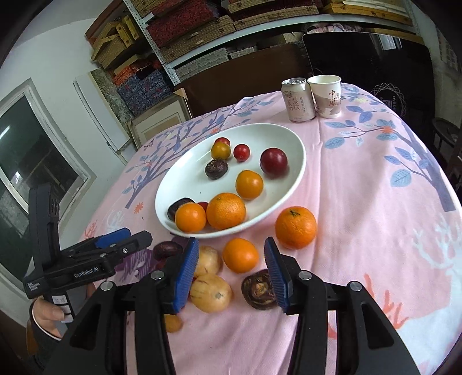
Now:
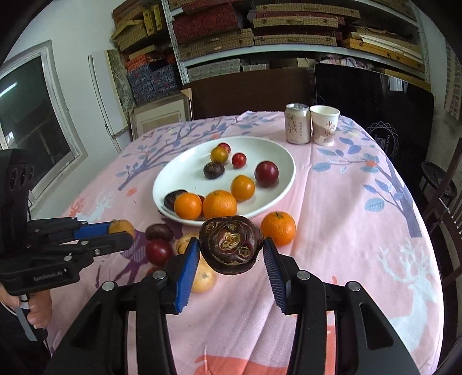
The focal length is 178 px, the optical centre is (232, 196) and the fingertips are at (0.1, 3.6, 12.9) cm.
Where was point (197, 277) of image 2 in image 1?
[210, 298]
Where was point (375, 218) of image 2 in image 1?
[404, 195]
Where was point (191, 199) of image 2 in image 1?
[192, 210]
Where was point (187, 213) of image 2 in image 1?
[189, 227]
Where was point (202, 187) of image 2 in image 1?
[207, 191]
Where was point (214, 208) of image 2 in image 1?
[219, 216]
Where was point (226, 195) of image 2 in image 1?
[230, 198]
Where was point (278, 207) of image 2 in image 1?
[293, 201]
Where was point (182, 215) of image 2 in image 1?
[185, 229]
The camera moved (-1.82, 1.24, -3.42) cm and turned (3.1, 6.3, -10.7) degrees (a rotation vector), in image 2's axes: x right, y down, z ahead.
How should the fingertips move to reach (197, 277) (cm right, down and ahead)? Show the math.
Same point in image 1: (210, 298)
Lens distortion: too large to triangulate
Depth by eye ≈ 17.2 cm
Right of the camera ≈ -3.7 cm
Down from the camera ≈ 8.5 cm
From the fingertips = (right, down, depth) − fingertips = (-3.7, 8.5, 17.2) − (0.1, 3.6, 12.9) = (-3.8, 4.9, 4.3) cm
Between the fingers? no
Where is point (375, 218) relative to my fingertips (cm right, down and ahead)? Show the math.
Same point in image 1: (404, 195)
Lens distortion: too large to triangulate
Depth by eye ≈ 19.6 cm
Right of the camera ≈ 20.9 cm
Down from the camera ≈ 3.2 cm
From the fingertips = (right, down, depth) − fingertips = (20.9, 3.2, 19.6) − (0.1, 3.6, 12.9) = (20.8, -0.4, 6.7) cm
Between the fingers? no
